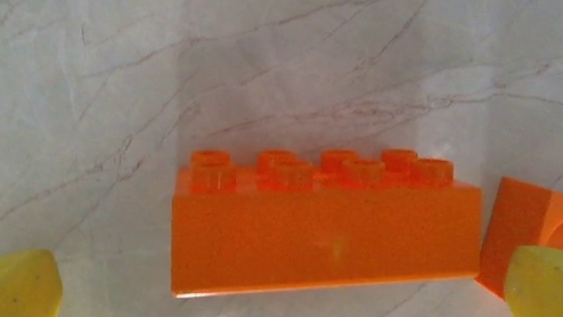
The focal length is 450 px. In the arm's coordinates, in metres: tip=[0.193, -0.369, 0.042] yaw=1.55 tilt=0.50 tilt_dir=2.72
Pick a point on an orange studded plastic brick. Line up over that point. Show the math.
Orange studded plastic brick: pixel (283, 221)
Spot straight below the gripper: (282, 272)
Error right in the picture ≈ -0.001 m
Error up in the picture ≈ 0.013 m
Picture right, in the arm's axes = (cos(yaw), sin(yaw)) = (cos(1.55), sin(1.55)) = (0.021, 1.000)
Picture up, in the arm's axes = (-sin(yaw), cos(yaw)) = (-1.000, 0.021)
Move = error right × picture right + error up × picture up = -0.001 × (0.021, 1.000) + 0.013 × (-1.000, 0.021) = (-0.013, -0.001) m
Target = tip + move = (0.193, -0.369) + (-0.013, -0.001) = (0.180, -0.370) m
Length of the move = √((-0.013)² + (-0.001)²) = 0.013 m
Lined up to begin with (within 0.02 m)? 0.013 < 0.02, so yes
